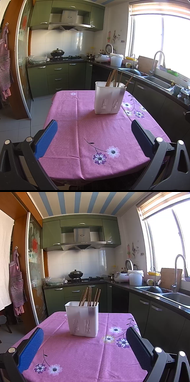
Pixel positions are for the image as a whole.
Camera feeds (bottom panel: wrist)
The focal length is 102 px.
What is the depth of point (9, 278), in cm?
120.0
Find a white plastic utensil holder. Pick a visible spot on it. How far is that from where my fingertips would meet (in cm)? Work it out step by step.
Where the fingertips would meet: pixel (84, 328), depth ≈ 12.9 cm
White plastic utensil holder: pixel (82, 319), depth ≈ 43.7 cm
Forward = object depth − fingertip depth = 43.7 − 12.9 = 30.8 cm
Right of the fingertips ≈ -0.3 cm
Down from the fingertips ≈ 4.3 cm
Total distance = √(forward² + right² + down²) = √(30.8² + (-0.3)² + 4.3²) = 31.1 cm
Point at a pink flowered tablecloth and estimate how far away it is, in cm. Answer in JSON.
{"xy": [84, 357], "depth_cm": 34.1}
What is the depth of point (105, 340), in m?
0.421
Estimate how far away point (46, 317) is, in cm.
199.6
